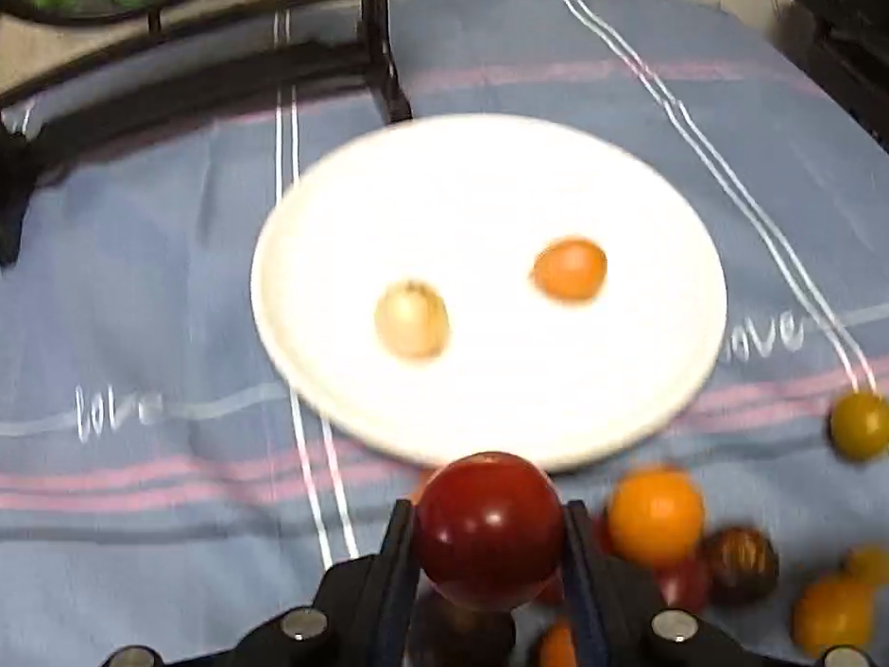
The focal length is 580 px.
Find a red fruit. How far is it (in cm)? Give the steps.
Pixel: (488, 528)
Opposite edges: (414, 538), (564, 526)
Size in pixels = sqrt((564 - 414)^2 + (538 - 526)^2) = 150 px
True size: about 2.9 cm
Distance from the camera = focal length * true size / size in pixels = 580 * 2.9 / 150 = 11.2 cm
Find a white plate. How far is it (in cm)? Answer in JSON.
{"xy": [335, 222], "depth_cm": 33.3}
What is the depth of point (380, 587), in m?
0.091
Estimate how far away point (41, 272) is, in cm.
32.5
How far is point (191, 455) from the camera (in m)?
0.258
